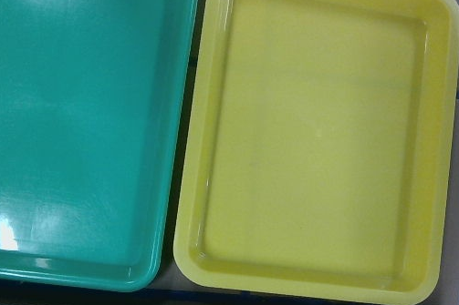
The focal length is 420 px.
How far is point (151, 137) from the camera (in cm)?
42.2
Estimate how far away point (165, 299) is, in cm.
41.8
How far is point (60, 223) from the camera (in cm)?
40.9
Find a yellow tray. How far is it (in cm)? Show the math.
Position in the image: (316, 172)
Endpoints: (191, 119), (449, 146)
Span in the image = √((449 - 191)² + (146 - 119)²) = 259 px
Actual span ≈ 26.1 cm
Depth = focal length · actual span / span in the image = 420 · 26.1 / 259 = 42.3 cm
